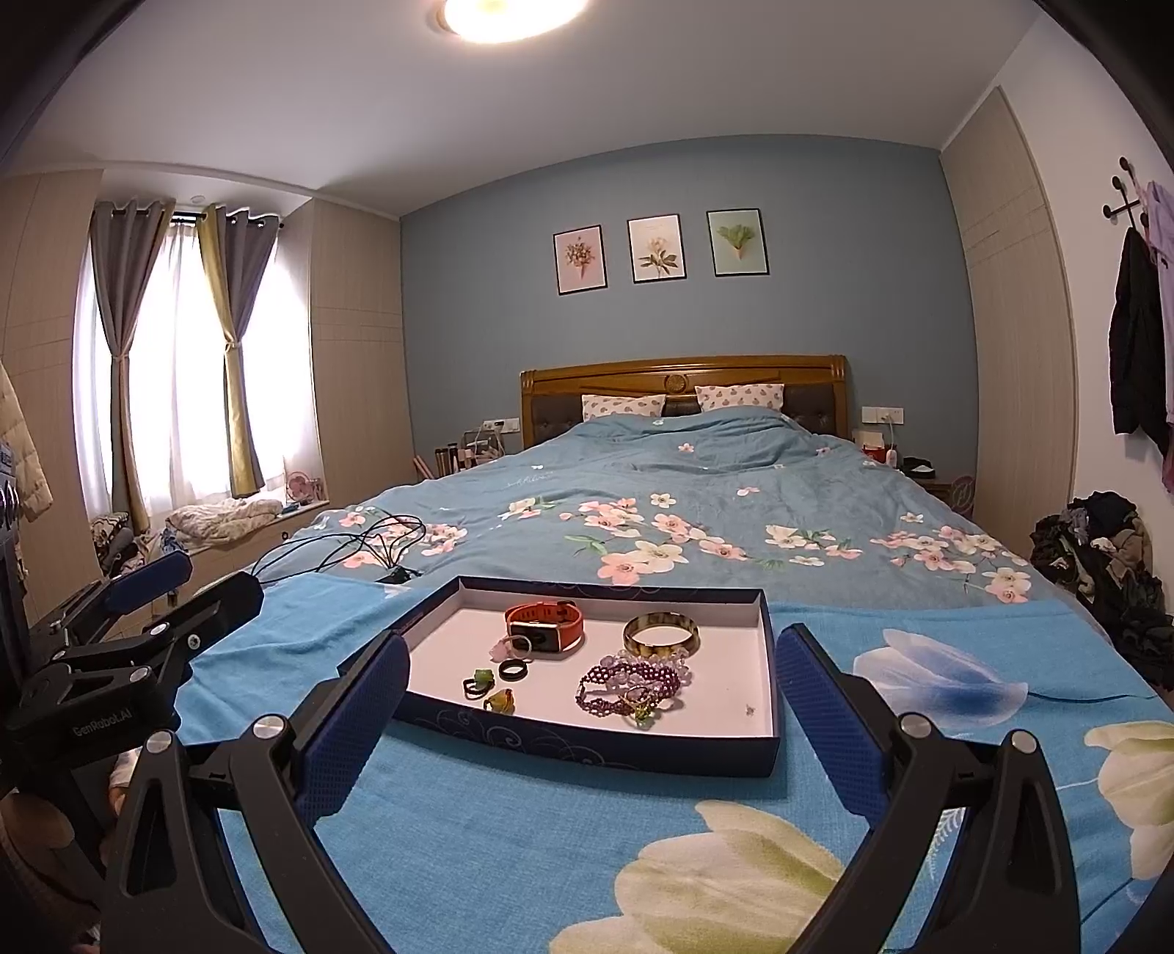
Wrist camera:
### To pick up the orange watch, how wide is it across? In meters, please. Round it.
0.06m

